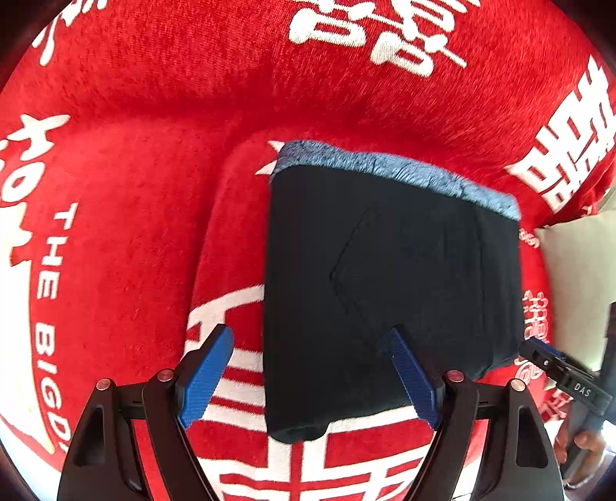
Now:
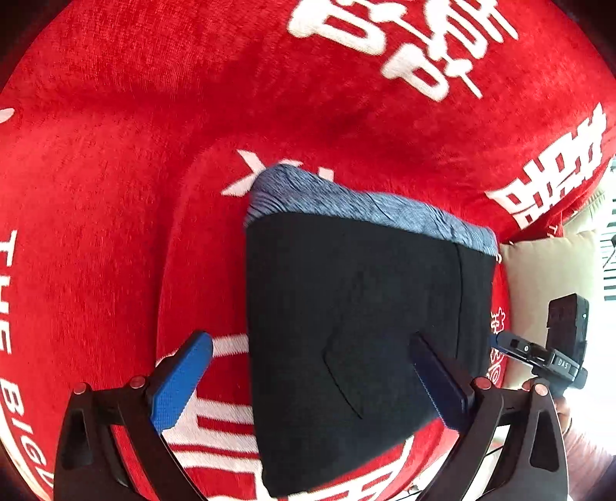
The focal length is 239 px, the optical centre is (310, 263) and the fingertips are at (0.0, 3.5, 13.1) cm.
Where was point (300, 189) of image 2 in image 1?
[311, 151]
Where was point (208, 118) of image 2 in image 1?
[242, 116]
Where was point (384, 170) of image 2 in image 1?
[402, 151]
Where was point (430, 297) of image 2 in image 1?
[445, 247]
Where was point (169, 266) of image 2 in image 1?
[210, 230]
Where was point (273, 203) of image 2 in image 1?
[289, 161]
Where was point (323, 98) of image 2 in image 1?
[331, 90]
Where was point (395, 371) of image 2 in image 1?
[412, 314]
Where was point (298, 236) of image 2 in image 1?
[308, 184]
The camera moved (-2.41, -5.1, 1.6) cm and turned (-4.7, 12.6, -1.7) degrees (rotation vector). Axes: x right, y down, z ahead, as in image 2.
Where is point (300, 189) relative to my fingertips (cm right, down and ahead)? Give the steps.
Same point in image 1: (311, 151)
Lens distortion: too large to triangulate
Depth by eye: about 13.2 cm
Right of the camera = (x - centre x) * depth / focal length = (300 - 310) * 13.2 / 239 = -0.6 cm
Down from the camera = (y - centre y) * depth / focal length = (189 - 263) * 13.2 / 239 = -4.1 cm
From the fingertips = (right, down, depth) - fingertips = (-0.6, -4.1, 13.2) - (0.0, 3.5, 13.1) = (-0.6, -7.6, 0.1) cm
Would the fingertips close on that exact spot? no
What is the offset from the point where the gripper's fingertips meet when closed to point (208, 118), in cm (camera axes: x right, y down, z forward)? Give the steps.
Same point in image 1: (242, 116)
Lens distortion: too large to triangulate
Depth by eye: about 16.3 cm
Right of the camera: about -8.7 cm
Down from the camera: about -12.4 cm
From the fingertips = (right, down, depth) - fingertips = (-8.7, -12.4, 16.3) - (0.0, 3.5, 13.1) = (-8.7, -15.9, 3.2) cm
Would the fingertips close on that exact spot? no
